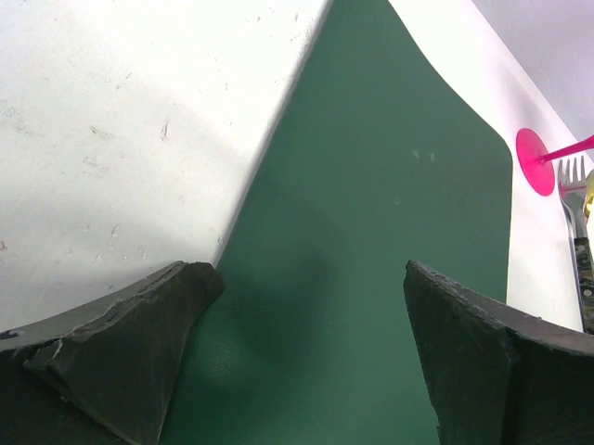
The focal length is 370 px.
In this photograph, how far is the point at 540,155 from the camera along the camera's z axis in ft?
1.241

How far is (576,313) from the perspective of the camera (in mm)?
346

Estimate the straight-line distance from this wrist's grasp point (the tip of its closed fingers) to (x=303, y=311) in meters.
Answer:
0.033

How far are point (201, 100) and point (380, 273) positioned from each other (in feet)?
0.436

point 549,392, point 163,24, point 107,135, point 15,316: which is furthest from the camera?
point 163,24

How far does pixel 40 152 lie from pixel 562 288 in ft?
1.361

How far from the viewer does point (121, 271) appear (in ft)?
0.454

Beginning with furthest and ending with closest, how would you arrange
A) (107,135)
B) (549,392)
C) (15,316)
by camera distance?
(107,135), (15,316), (549,392)

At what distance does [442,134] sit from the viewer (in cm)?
27.9

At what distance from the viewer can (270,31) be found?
211 mm

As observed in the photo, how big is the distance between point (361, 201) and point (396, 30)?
0.153 metres

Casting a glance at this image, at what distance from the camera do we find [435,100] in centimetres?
28.6

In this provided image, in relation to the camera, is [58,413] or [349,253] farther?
[349,253]

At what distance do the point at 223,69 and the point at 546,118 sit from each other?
410mm

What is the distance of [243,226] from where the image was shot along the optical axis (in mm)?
168

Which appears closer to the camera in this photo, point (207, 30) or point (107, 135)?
point (107, 135)

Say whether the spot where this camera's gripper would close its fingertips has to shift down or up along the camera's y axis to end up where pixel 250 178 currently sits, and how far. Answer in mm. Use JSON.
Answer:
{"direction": "up", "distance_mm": 42}

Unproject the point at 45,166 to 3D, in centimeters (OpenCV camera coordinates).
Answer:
(-9.3, -2.2, 13.3)

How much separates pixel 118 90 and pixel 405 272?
0.178 meters

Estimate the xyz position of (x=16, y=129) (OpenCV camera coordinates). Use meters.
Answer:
(-0.102, -0.035, 0.130)

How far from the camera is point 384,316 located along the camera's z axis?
20.2 centimetres

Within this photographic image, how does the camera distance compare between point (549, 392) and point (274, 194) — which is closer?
point (549, 392)

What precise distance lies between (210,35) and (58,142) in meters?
0.095

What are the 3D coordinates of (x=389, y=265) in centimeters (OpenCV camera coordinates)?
(5.4, 2.3, 21.3)

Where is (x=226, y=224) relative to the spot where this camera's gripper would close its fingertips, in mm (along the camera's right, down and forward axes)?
(-32, -19, 18)

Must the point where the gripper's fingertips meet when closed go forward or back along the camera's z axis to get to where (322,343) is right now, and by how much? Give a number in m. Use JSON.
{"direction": "forward", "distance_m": 0.026}

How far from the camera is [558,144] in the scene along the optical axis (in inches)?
16.80
